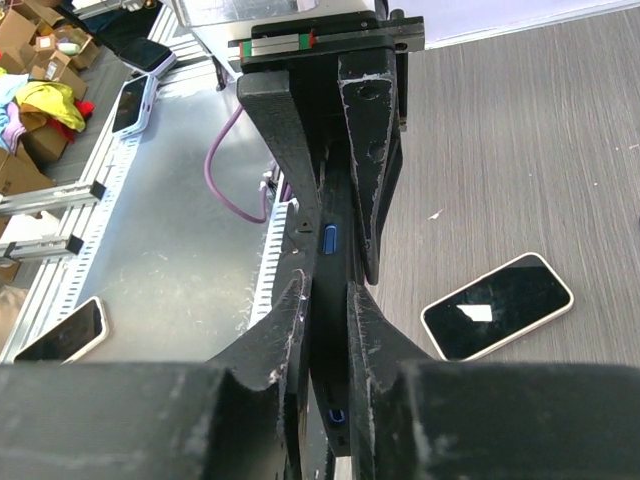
Query: For the log: distance between the surface at (216,118) and the surface at (9,354) (centimeters)? A rough figure will do.
Result: 53
Query: Tell me the distance from the viewpoint to the surface at (165,24). [centimeters] A rough figure will do.
Result: 107
Query: Of the surface at (345,184) and the surface at (266,351), which lies nearer to the camera?
Result: surface at (266,351)
Query: How far is the surface at (165,24) to the surface at (71,136) (centimeters)? A rough figure will do.
Result: 178
Query: distance camera the surface at (9,354)
[centimeters] A rough figure will do.
Result: 72
Query: What's the distance to the surface at (216,118) from the camera position (centimeters)? A rough figure will do.
Result: 82
Query: How far away does the surface at (344,241) sit from the point where this was shot (centimeters)? A rough figure will do.
Result: 16
